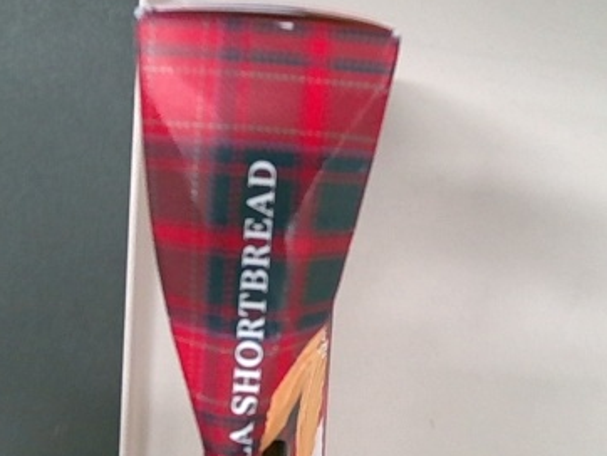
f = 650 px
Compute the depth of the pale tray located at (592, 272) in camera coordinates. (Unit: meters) about 0.270 m
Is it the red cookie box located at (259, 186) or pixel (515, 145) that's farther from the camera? pixel (515, 145)
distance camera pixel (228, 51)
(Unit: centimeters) about 9.9 cm
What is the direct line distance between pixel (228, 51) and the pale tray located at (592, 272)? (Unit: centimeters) about 22.0 cm
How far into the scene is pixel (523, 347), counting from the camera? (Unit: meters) about 0.275 m
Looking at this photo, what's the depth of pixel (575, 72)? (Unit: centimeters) about 25.3 cm
